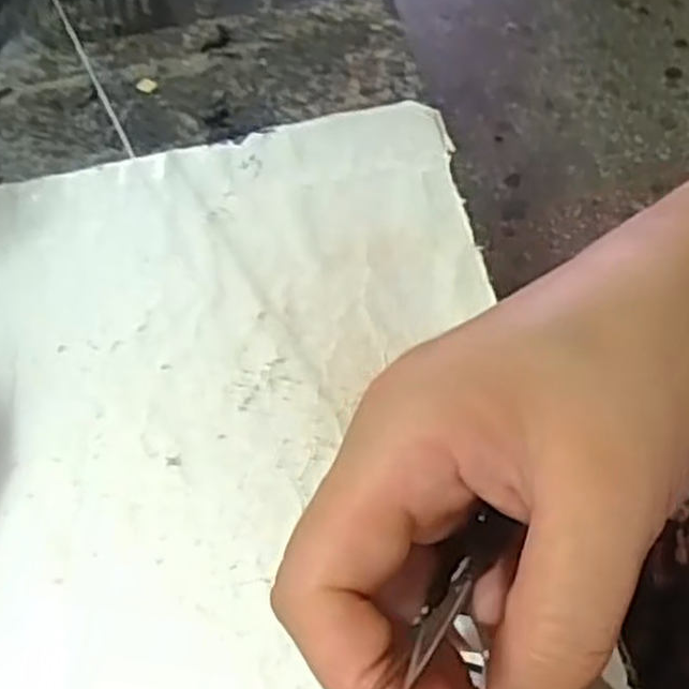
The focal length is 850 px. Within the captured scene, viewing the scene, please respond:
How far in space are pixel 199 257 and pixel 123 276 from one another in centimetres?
3.5

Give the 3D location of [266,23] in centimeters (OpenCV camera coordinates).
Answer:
(-4.1, -16.9, 48.8)

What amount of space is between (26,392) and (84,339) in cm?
3.3

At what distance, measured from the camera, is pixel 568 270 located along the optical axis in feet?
0.643

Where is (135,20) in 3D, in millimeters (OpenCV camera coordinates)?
(-113, -174, 503)

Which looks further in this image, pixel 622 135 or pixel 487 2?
pixel 487 2

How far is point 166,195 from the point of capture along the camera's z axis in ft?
1.393

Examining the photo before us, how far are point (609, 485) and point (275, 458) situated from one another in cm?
19.8

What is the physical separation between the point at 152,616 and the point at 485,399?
0.634 feet

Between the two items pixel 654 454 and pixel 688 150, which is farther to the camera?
pixel 688 150

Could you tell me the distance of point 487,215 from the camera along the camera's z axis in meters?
1.389

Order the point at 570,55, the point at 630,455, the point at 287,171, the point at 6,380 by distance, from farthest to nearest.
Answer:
1. the point at 570,55
2. the point at 287,171
3. the point at 6,380
4. the point at 630,455

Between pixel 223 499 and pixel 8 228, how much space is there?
182 mm

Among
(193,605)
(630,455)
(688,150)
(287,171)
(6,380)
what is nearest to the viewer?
(630,455)

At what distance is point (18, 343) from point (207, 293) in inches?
3.30

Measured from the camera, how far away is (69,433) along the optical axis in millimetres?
356

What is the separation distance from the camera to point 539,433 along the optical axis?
0.551 feet

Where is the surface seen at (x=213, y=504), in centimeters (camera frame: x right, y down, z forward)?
(-5.1, 6.3, 33.2)

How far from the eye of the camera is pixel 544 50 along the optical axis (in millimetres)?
1602

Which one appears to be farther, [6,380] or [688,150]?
[688,150]

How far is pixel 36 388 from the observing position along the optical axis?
0.369 metres

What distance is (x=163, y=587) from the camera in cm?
31.5

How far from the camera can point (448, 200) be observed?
1.337 ft
